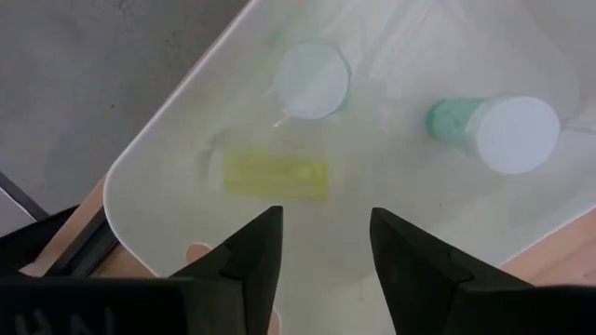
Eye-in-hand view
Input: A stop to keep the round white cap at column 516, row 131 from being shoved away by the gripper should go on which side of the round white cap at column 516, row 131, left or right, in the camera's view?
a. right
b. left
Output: a. right
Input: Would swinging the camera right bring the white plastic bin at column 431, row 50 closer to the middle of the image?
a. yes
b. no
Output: a. yes
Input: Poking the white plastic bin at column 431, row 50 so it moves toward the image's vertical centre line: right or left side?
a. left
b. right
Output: b. right
